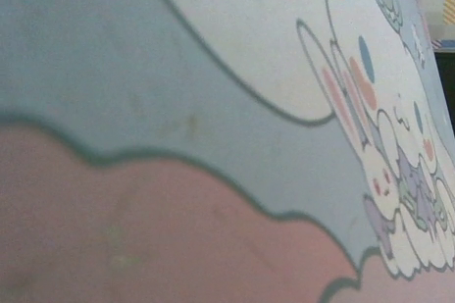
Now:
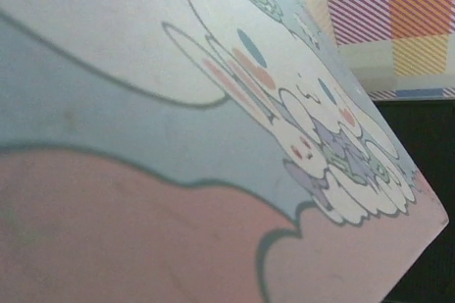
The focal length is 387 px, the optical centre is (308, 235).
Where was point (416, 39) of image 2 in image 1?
out of view
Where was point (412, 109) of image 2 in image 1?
out of view
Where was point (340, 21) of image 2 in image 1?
out of view
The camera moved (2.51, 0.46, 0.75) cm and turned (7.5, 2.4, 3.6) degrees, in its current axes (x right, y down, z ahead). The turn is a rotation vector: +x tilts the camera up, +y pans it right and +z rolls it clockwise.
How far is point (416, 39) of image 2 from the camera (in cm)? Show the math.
Match in image 1: out of view, so can't triangulate
Estimated depth: about 61.6 cm
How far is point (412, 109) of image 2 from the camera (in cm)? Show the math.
Match in image 1: out of view, so can't triangulate
Estimated depth: about 56.3 cm
